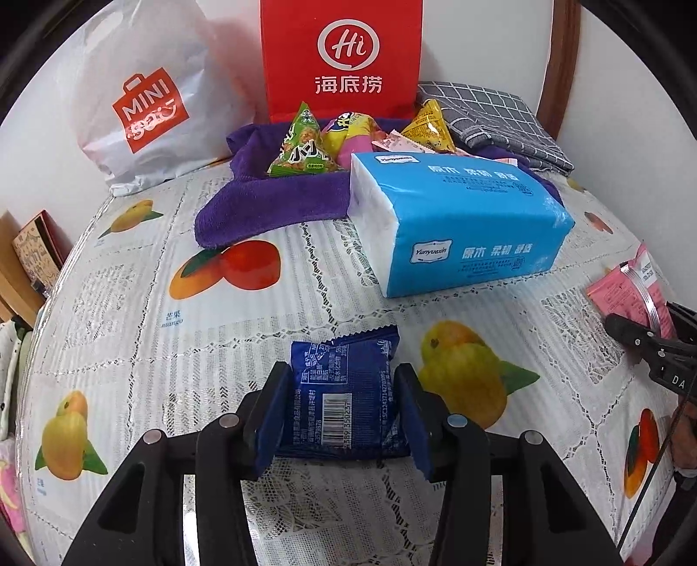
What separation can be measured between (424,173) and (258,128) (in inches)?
10.37

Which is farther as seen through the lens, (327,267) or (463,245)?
(327,267)

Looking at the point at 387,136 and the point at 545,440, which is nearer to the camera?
the point at 545,440

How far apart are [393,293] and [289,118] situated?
31.4cm

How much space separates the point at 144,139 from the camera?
0.22 metres

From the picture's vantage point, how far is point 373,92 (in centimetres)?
29.7

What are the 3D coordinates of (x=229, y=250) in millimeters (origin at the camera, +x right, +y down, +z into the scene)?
(-83, -38, 181)

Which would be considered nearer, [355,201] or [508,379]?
[508,379]

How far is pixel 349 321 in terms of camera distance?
146 millimetres

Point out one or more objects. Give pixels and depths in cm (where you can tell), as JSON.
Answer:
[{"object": "white plastic bag", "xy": [148, 100]}, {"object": "blue tissue pack", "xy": [458, 222], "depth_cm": 12.3}, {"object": "purple towel", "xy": [270, 200], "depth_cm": 18.1}, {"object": "fruit-print tablecloth", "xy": [131, 305], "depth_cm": 14.9}, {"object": "red paper bag", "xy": [344, 57]}, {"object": "dark blue snack packet", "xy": [344, 348], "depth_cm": 11.5}]

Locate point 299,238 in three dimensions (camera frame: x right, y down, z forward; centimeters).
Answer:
(-3.2, -4.7, 19.1)

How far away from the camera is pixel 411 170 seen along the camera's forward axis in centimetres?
14.0

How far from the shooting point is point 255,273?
0.551 feet

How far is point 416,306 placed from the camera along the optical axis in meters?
0.15

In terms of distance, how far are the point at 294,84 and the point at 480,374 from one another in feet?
1.26

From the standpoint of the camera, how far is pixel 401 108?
32.4 centimetres

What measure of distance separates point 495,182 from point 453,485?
169mm

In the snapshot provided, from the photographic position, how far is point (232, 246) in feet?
0.61
